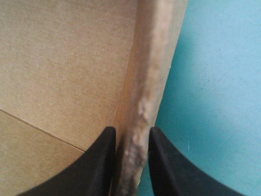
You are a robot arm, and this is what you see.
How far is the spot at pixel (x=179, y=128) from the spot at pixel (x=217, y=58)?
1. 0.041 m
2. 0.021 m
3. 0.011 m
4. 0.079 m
4. 0.079 m
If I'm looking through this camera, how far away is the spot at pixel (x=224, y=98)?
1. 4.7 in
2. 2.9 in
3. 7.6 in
3. 7.6 in
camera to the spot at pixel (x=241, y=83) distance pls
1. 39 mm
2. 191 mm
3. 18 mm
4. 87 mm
2. 191 mm
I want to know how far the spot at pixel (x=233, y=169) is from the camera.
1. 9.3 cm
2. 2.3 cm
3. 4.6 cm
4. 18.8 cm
4. 18.8 cm
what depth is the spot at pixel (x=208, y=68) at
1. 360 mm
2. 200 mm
2. 200 mm
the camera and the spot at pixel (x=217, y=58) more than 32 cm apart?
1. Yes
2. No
2. No
